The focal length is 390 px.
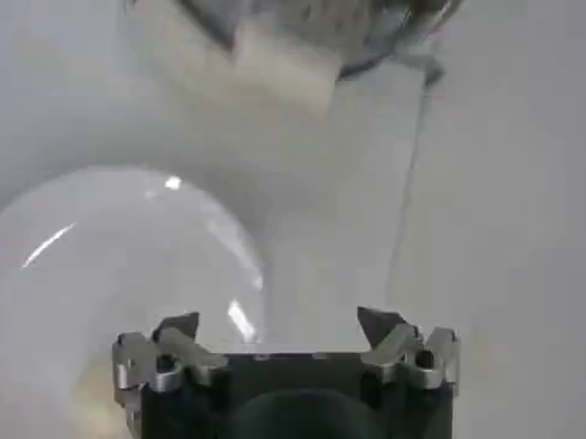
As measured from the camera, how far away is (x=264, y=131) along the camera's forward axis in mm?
485

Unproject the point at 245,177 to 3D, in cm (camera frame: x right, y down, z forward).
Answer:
(-5.9, -5.1, 47.3)

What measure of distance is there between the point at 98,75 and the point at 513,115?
474 mm

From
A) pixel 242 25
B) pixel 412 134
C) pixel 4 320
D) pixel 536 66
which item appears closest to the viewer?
pixel 242 25

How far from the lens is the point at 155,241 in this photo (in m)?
0.415

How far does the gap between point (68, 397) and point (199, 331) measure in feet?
0.483

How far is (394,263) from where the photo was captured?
576mm

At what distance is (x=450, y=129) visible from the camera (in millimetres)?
553

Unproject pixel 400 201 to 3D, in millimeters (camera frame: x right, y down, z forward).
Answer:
(156, -27, 586)

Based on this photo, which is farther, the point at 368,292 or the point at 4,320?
the point at 368,292

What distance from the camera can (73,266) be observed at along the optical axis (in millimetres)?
378

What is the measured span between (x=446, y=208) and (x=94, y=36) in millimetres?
462

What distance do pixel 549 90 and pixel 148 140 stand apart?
1.471 feet

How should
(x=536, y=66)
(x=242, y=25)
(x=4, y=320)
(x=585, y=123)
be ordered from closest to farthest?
(x=242, y=25) → (x=4, y=320) → (x=585, y=123) → (x=536, y=66)

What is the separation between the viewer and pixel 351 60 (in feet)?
0.993

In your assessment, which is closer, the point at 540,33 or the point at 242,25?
the point at 242,25

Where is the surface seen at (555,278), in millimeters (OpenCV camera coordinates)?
(249, 56, 385)

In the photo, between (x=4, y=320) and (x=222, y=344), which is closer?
(x=4, y=320)

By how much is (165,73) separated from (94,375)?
335mm

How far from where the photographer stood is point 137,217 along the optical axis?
403 mm

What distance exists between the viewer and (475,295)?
17.79 inches

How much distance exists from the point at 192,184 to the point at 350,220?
223 millimetres

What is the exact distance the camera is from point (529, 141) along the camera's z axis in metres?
0.452
